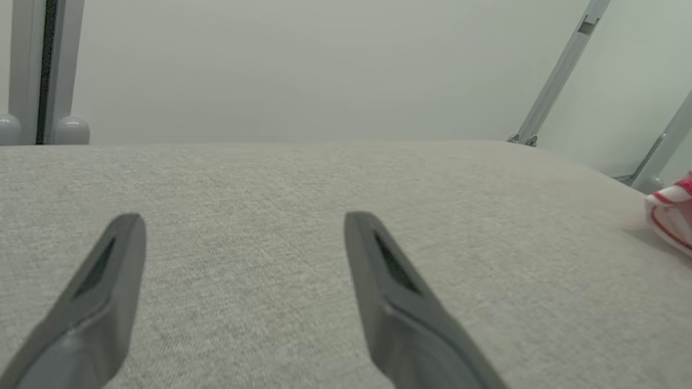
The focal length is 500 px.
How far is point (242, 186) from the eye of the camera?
0.854ft

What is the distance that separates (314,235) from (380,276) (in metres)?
0.153

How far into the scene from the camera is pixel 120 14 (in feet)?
1.608

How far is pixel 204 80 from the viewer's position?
0.602 m

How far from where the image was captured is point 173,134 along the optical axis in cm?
60.9

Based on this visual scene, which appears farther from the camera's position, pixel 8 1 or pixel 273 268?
pixel 8 1

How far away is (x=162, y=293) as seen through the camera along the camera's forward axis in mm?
162

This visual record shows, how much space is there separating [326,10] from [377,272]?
644 millimetres

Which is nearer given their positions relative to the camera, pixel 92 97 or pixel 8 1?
pixel 8 1

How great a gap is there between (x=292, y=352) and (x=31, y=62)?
1.506 feet

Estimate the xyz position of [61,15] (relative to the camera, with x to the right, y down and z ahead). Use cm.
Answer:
(-28.0, -17.9, 45.6)

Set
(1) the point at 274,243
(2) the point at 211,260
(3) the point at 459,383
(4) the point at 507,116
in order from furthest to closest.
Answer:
1. (4) the point at 507,116
2. (1) the point at 274,243
3. (2) the point at 211,260
4. (3) the point at 459,383

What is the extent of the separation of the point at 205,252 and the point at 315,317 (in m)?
0.051

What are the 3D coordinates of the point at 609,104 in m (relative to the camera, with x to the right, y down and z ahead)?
(0.673, -0.231, 1.418)

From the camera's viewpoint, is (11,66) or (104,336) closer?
(104,336)

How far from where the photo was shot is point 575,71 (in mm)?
1221

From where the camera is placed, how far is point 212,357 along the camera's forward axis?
14.6 cm

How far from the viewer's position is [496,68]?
103.7 cm

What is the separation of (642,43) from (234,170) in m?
1.352

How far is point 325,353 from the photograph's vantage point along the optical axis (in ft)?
0.547

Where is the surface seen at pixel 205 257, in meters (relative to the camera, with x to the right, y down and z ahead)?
(-0.055, 0.025, 0.190)

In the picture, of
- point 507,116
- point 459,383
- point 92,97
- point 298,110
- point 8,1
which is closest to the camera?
point 459,383

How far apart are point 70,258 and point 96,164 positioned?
8.5cm
